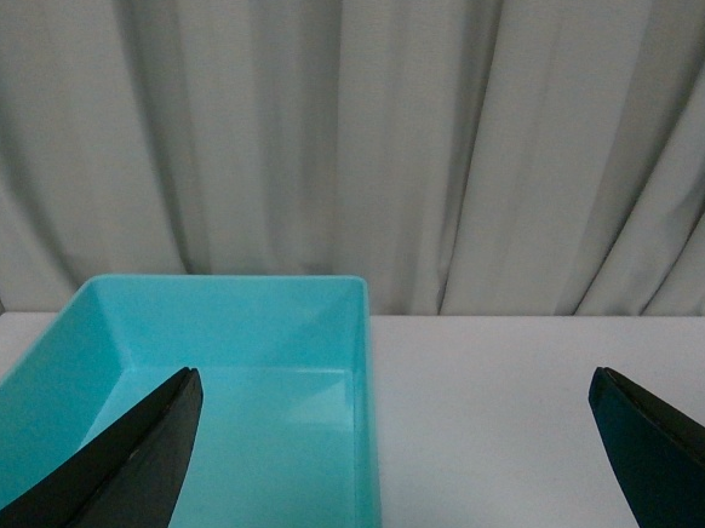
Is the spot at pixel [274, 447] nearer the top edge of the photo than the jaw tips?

no

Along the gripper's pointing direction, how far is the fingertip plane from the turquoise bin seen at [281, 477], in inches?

6.3 inches

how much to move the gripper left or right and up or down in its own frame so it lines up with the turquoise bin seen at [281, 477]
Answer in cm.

left: 5.6 centimeters / down: 25.0 centimeters

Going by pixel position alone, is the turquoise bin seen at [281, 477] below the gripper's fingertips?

yes

